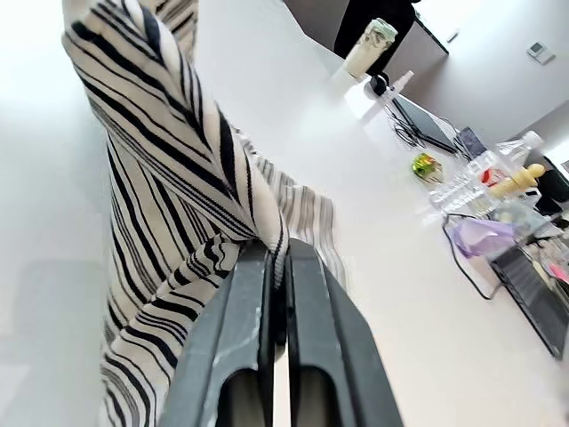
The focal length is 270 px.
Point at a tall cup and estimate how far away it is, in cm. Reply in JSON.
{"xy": [378, 36], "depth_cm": 80.7}
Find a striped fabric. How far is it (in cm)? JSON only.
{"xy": [192, 193], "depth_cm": 9.1}
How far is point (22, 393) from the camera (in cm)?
14.2
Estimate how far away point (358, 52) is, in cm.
85.5
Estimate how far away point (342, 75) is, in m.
0.813
